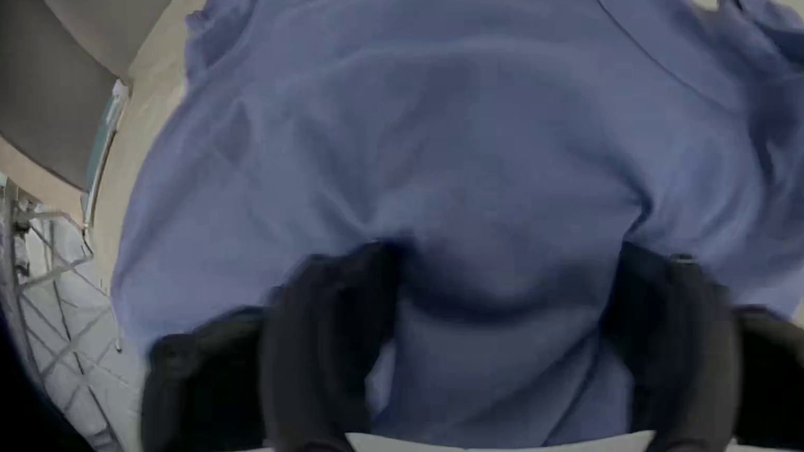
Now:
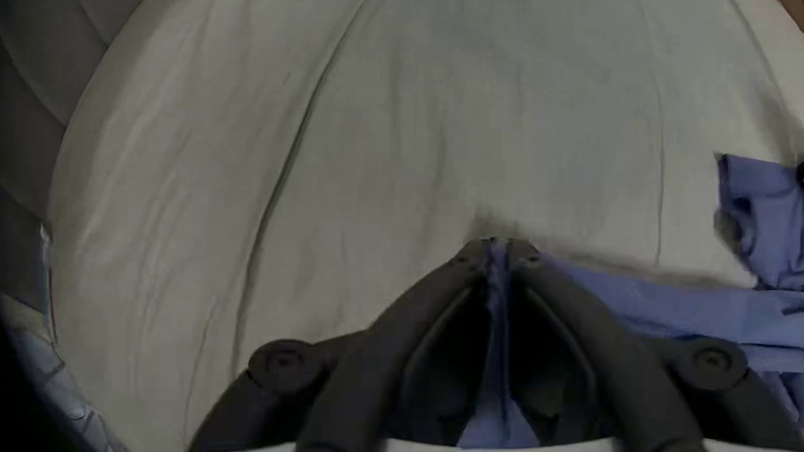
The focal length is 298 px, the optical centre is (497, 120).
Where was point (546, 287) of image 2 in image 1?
on the gripper
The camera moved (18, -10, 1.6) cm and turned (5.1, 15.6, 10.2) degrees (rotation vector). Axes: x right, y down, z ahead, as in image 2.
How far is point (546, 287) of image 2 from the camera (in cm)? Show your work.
Match in image 1: it moves with the camera, so can't triangulate
Depth by eye ≈ 7.4 cm
